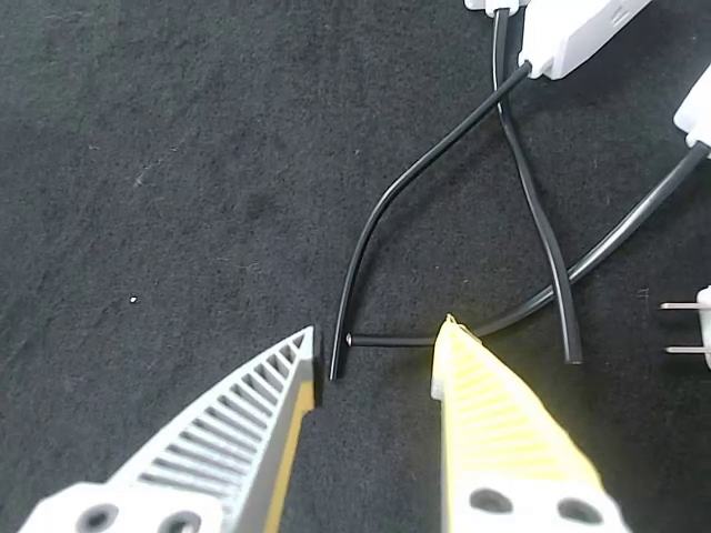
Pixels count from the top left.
If I'm looking through this camera, how far away is the spot at pixel 138,111, in mm?
It's about 219 millimetres away.
What is the direct line distance between the spot at pixel 627,265 and the spot at pixel 138,111, in mm?
I'd say 199 millimetres.
What's the length of the vector from the spot at pixel 323,129 to the spot at pixel 349,141, in mm?
approx 12 millimetres
In this image, which is closer: the spot at pixel 579,250 or the spot at pixel 436,76?
The spot at pixel 579,250.
what's the real distance the spot at pixel 579,250 to the spot at pixel 218,150
I need it in mm.
It's about 140 millimetres.
Which sits further from the lens, the spot at pixel 349,141 or the spot at pixel 627,265?
It would be the spot at pixel 349,141.
please estimate depth for the spot at pixel 323,129
I need it in mm.
About 198 millimetres.
